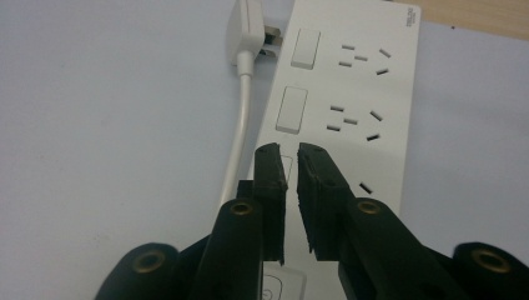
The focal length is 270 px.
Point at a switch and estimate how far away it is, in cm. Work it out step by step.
Position in the image: (295, 96)
Edges: (281, 107), (302, 112)
Span in the image = sqrt((302 - 281)^2 + (112 - 107)^2) = 22 px
Actual span ≈ 1.3 cm
Distance = focal length * actual span / span in the image = 270 * 1.3 / 22 = 16.0 cm
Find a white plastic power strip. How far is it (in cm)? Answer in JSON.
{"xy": [338, 108], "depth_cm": 16.2}
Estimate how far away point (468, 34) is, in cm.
19.8
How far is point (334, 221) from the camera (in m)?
0.075
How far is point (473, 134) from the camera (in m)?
0.179
